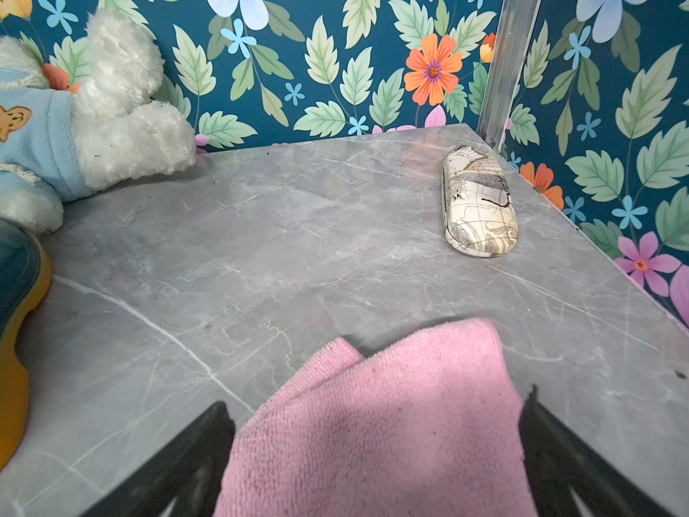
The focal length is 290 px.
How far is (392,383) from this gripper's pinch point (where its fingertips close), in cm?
5.4

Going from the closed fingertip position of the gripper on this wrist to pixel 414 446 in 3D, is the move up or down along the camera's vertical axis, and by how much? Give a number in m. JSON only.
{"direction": "down", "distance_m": 0.033}

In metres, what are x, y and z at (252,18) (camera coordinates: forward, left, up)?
(0.341, 0.106, 0.263)

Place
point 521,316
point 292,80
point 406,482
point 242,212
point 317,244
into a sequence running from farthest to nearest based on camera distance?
1. point 292,80
2. point 242,212
3. point 317,244
4. point 521,316
5. point 406,482

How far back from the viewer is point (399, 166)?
36.5 cm

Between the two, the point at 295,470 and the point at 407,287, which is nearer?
the point at 295,470

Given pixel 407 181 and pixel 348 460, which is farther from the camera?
pixel 407 181

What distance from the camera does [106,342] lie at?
0.223 m

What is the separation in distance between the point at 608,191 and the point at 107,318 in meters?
0.473

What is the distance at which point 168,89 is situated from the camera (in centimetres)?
38.1

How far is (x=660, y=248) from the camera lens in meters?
0.246

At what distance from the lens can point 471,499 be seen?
12.4cm

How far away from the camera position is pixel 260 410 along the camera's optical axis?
16.9 cm

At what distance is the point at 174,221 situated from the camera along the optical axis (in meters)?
0.315

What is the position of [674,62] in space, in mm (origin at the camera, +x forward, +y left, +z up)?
(214, -270, 150)

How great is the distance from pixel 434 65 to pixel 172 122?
12.90 inches

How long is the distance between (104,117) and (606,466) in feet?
1.479

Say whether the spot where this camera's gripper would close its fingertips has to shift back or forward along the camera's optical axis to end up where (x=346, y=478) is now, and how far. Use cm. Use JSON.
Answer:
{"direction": "forward", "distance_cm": 3.2}

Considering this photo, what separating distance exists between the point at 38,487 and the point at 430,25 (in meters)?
0.509

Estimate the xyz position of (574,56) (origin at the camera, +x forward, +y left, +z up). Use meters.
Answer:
(0.295, -0.251, 0.207)

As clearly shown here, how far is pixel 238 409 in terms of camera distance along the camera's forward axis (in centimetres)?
18.1

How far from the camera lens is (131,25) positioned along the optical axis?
1.041 ft

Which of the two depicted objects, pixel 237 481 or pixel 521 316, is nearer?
pixel 237 481

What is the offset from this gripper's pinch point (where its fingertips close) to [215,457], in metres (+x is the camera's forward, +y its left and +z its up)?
(0.004, 0.050, -0.013)

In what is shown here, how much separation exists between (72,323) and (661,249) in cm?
50.0

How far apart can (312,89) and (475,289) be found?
1.066 ft

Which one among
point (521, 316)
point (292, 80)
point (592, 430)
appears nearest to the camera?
point (592, 430)
